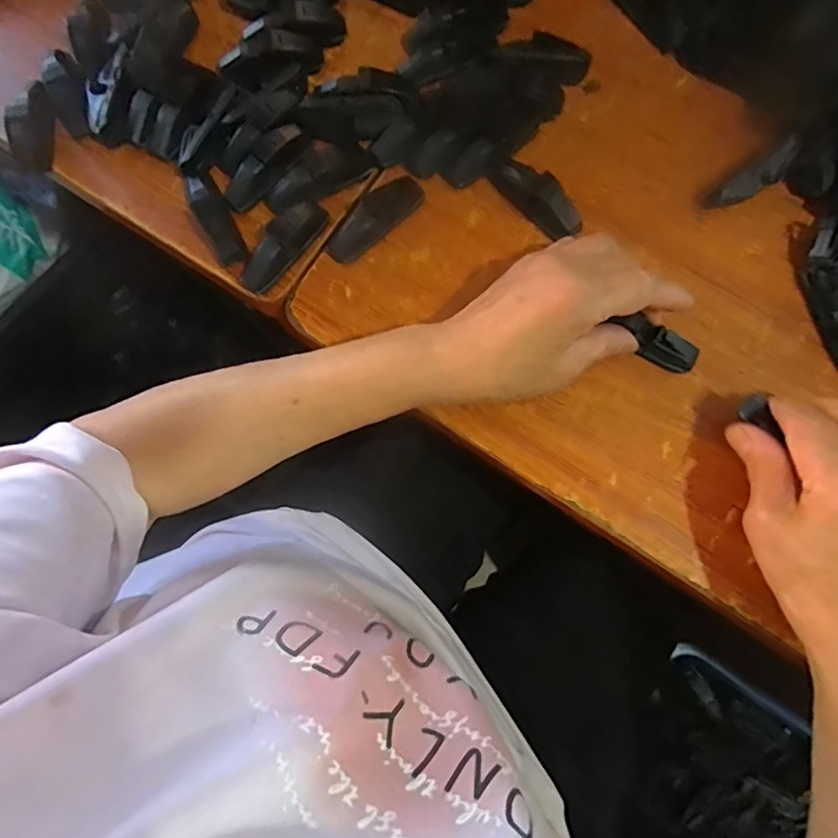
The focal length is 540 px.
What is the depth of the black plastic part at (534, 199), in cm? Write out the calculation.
Edges: (501, 161), (577, 233)
Real size ≈ 7.0 cm
Size in the image = √((577 − 501)² + (233 − 161)²) = 105 px
Distance = focal length × real size ÷ size in the image = 540 × 7.0 ÷ 105 = 36.0 cm
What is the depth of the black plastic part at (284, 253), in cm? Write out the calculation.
Edges: (316, 204), (243, 286)
Real size ≈ 7.3 cm
Size in the image = √((316 − 243)² + (286 − 204)²) = 110 px
Distance = focal length × real size ÷ size in the image = 540 × 7.3 ÷ 110 = 35.8 cm
